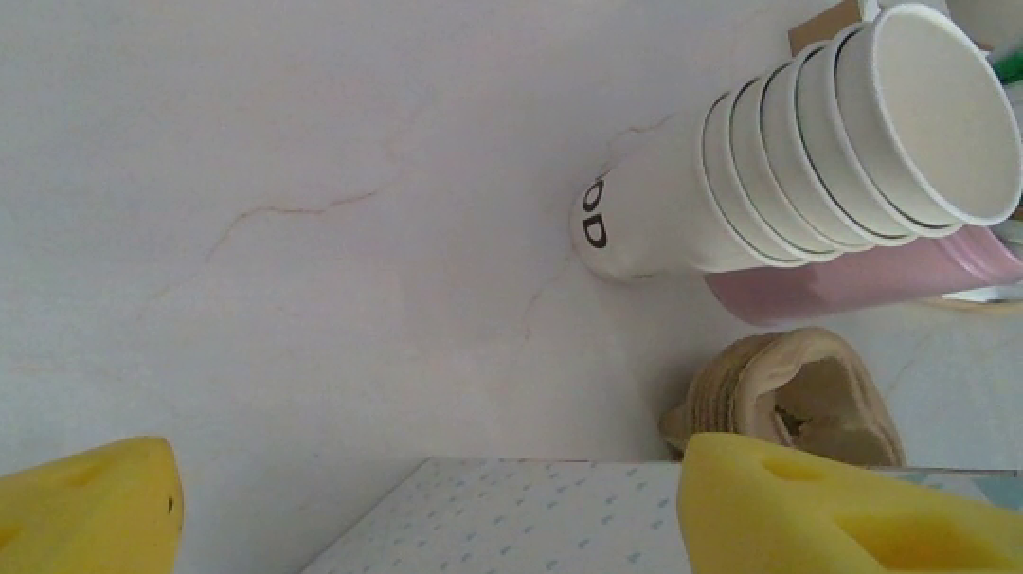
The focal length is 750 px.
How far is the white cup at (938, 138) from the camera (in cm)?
27.3
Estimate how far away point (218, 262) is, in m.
0.327
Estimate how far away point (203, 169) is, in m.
0.336
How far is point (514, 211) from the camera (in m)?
0.408
